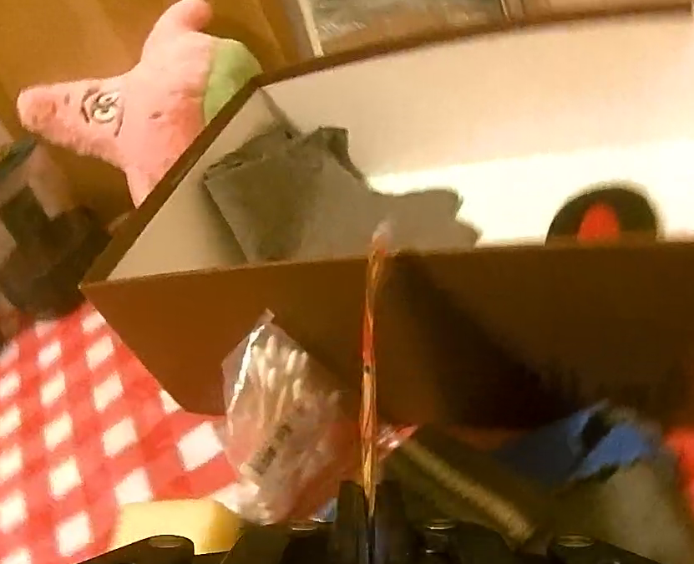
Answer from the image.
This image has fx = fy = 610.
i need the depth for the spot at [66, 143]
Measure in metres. around 0.562 m
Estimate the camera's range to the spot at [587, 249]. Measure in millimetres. around 201 mm
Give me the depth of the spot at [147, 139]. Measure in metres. around 0.533 m
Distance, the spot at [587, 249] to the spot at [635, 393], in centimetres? around 8.3 cm
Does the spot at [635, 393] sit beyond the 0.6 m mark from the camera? no
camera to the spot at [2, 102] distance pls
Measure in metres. around 0.559 m
